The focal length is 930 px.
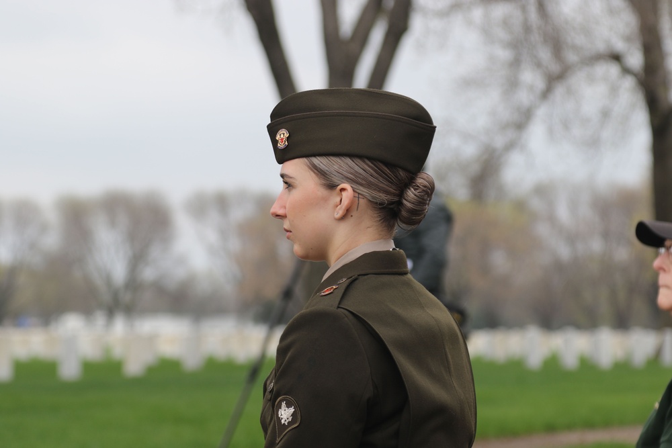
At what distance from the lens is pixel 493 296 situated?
194 ft

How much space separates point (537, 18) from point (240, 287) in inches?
2083

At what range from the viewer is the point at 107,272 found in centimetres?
6303

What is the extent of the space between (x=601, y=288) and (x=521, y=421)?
2082 inches

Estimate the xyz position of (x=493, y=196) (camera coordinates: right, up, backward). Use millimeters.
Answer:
(3580, 626, -21141)

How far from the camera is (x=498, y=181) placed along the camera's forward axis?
19.4 meters

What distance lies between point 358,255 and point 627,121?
17.6 meters

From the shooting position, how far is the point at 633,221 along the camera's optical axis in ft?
167

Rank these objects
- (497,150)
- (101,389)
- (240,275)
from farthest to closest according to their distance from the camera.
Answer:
1. (240,275)
2. (497,150)
3. (101,389)

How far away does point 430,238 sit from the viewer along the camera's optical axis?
6.79 meters

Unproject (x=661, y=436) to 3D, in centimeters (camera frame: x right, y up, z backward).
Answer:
(122, -80, -350)

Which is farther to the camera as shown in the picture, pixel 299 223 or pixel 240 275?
pixel 240 275

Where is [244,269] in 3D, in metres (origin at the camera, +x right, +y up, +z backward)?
(-6.27, -3.08, -63.56)

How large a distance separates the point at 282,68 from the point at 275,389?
366 inches

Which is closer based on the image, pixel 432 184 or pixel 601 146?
pixel 432 184

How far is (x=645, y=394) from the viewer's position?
13.7m

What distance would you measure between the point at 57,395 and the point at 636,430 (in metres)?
7.16

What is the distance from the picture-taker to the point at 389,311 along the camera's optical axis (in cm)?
197

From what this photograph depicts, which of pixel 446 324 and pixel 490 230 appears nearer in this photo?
pixel 446 324

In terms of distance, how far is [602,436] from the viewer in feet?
31.1

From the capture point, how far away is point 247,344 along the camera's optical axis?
25.6 meters

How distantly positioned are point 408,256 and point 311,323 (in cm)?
477

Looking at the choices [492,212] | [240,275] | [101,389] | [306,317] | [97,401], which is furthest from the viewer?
[240,275]
